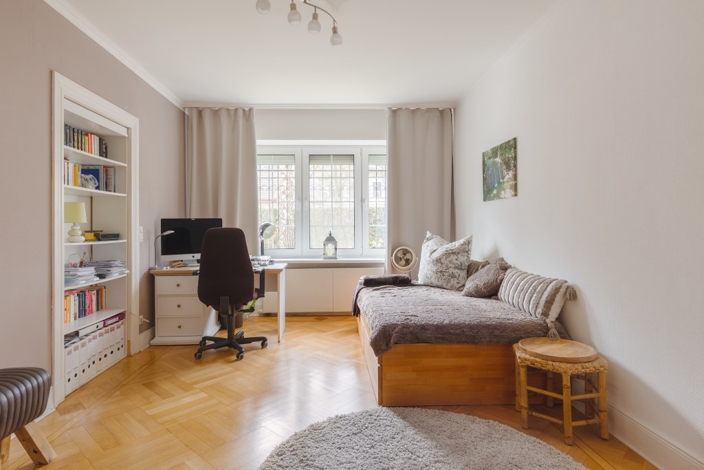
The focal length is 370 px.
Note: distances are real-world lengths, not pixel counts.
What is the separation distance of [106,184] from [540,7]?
3.53 m

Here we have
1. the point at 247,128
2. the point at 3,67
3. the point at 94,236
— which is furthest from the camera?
the point at 247,128

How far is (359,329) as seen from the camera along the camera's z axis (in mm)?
3707

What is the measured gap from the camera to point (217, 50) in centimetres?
299

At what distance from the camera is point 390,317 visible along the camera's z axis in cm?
235

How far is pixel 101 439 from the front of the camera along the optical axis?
191 cm

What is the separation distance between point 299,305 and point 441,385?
2.58 meters

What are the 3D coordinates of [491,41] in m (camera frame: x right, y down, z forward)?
(1.09, -1.51, 2.89)

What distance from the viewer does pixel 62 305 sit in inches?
93.7

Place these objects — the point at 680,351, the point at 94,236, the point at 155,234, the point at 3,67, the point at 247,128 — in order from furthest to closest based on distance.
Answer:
the point at 247,128 → the point at 155,234 → the point at 94,236 → the point at 3,67 → the point at 680,351

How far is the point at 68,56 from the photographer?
2439 mm

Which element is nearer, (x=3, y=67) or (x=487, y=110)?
(x=3, y=67)

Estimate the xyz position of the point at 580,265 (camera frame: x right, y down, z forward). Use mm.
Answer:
(1345, 178, 2182)

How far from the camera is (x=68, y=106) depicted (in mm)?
2445

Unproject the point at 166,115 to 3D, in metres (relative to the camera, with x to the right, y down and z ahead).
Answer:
(-1.95, -1.25, 3.89)

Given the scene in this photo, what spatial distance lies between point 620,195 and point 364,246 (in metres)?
3.33

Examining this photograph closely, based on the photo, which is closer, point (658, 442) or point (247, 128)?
point (658, 442)

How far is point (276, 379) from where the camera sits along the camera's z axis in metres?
2.66

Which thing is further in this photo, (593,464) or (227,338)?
(227,338)

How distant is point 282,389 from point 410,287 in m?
1.47

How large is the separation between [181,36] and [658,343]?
3.47 metres

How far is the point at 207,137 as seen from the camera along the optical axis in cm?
434

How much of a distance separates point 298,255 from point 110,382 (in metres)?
2.62
